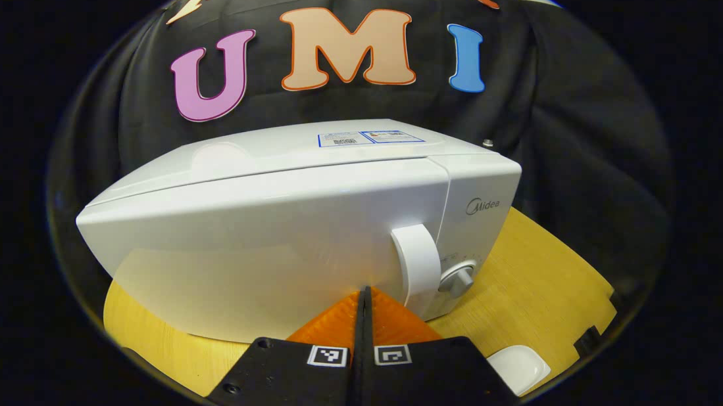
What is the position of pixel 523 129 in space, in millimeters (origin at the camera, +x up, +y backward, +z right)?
(323, -586, 630)

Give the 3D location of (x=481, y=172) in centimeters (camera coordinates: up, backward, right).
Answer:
(2.1, -11.2, 7.3)

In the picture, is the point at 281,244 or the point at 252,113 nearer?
the point at 281,244

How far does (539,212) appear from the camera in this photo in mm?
683

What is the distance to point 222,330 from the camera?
14.2 centimetres

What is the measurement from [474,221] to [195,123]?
27.08 inches

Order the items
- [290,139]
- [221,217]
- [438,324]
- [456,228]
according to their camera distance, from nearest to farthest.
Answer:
1. [221,217]
2. [456,228]
3. [290,139]
4. [438,324]

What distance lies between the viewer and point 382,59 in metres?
0.413

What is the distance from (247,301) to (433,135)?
23.8 centimetres

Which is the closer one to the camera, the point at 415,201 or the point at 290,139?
the point at 415,201

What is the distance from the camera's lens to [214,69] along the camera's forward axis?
1.154ft

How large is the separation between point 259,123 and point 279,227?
504mm

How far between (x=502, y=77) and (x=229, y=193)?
0.806m

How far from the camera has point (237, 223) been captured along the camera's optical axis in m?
0.089

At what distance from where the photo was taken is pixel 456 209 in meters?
0.119

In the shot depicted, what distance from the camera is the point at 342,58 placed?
40.2 cm

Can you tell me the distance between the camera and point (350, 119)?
19.72 inches

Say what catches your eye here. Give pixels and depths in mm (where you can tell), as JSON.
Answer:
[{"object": "wooden table", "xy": [532, 275]}, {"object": "white microwave oven", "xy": [282, 222], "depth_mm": 94}, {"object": "white dish", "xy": [521, 367]}, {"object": "round knob", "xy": [458, 281], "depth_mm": 153}]
